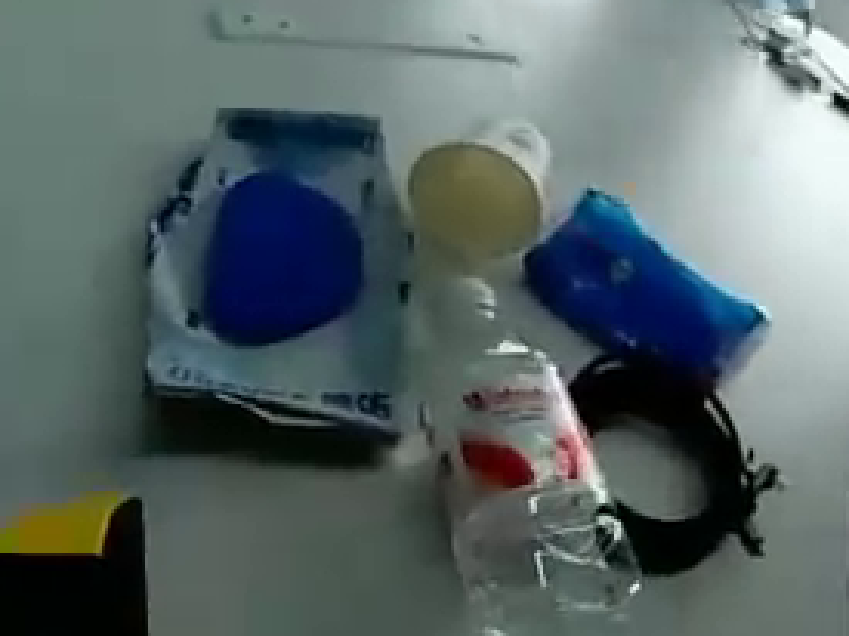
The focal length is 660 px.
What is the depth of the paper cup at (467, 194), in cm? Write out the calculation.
Physical size ≈ 7.6 cm
Edge pixels: (409, 194), (544, 194)
Size in the image = 544 − 409 = 135 px
Depth = focal length × physical size ÷ size in the image = 660 × 7.6 ÷ 135 = 37.2 cm
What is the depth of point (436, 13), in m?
0.663
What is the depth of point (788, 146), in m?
0.735
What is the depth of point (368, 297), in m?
0.305
